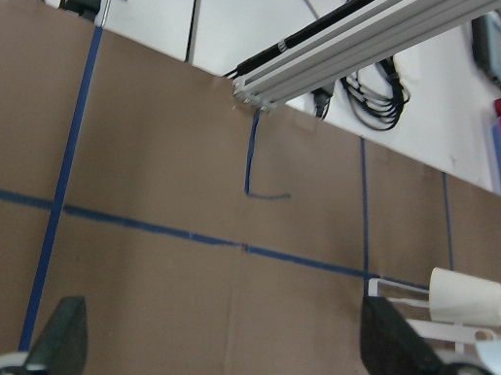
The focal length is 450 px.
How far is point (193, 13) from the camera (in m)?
0.75
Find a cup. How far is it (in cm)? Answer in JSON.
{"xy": [461, 297], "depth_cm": 60.4}
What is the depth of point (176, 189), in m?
0.56
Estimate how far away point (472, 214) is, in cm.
90.5
